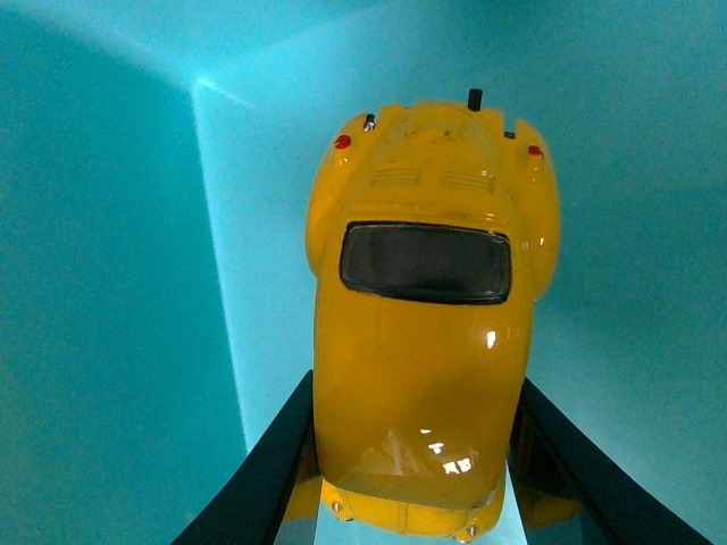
Q: At which pixel can you see the yellow beetle toy, and how far away, in cm? If it isn't there, say "null".
A: (419, 342), 7.1cm
Q: How much is the distance from the point at (440, 333) to the point at (666, 513)?
A: 4.0cm
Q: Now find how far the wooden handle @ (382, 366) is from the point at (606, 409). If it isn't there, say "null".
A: null
